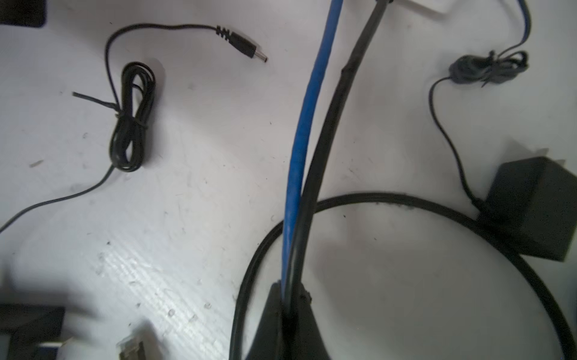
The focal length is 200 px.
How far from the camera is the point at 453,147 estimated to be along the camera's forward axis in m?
0.144

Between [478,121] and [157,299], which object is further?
[478,121]

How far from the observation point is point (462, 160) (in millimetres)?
144

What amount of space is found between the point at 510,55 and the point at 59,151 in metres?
0.322

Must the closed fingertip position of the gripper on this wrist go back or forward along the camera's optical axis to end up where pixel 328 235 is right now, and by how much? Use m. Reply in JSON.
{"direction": "forward", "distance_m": 0.037}

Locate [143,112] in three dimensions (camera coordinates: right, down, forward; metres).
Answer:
(-0.090, -0.038, 0.127)

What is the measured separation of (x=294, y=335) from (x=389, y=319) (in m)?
0.089

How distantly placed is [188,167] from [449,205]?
178mm

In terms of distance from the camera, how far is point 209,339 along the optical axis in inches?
4.74

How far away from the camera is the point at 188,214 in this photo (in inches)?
5.07

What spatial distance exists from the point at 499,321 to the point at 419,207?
0.085 meters

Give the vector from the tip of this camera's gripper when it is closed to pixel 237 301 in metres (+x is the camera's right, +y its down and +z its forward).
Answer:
(-0.029, 0.020, 0.029)

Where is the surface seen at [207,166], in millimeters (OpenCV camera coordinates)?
(-52, -7, 133)

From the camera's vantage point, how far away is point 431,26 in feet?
0.512

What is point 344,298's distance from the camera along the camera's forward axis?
12.7 cm

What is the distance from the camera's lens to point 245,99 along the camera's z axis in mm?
141

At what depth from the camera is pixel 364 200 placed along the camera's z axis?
0.134 m

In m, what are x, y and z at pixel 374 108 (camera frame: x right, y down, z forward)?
(0.062, -0.046, 0.145)

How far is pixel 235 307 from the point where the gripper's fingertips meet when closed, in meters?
0.048

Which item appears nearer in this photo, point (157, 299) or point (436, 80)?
point (157, 299)

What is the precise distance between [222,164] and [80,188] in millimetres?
89

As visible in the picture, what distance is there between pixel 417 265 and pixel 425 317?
0.030 meters

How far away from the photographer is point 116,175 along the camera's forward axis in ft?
0.425

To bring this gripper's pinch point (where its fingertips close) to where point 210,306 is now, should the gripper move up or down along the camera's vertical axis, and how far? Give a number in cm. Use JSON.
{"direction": "down", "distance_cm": 2.3}
